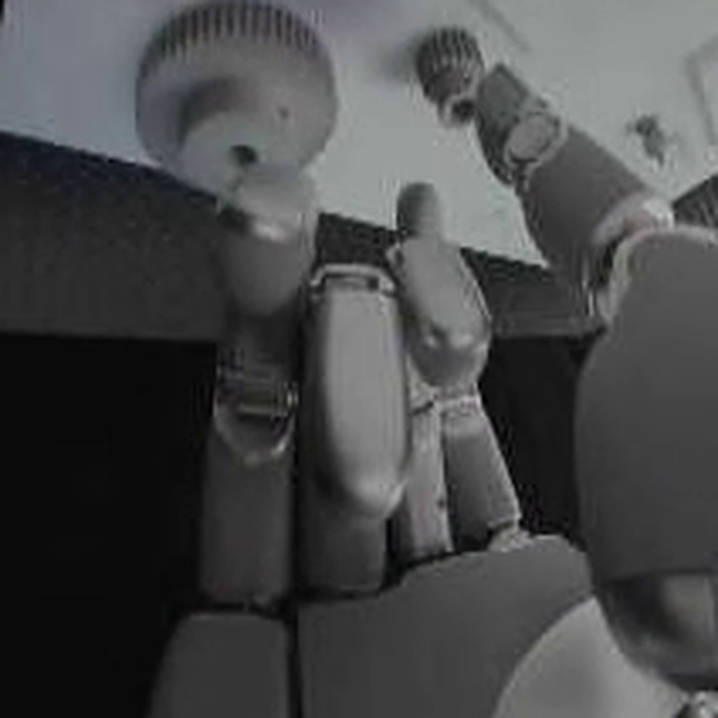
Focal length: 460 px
### Is it the case that pixel (651, 52) lies farther from the camera than pixel (157, 55)?
yes

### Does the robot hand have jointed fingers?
Yes, it does.

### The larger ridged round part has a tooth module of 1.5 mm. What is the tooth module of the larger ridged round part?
1.5 mm

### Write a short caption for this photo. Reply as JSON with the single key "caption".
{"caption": "A robotic hand reaching toward ridged round parts on a pale surface"}

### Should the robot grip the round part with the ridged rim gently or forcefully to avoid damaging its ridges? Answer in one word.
Gently

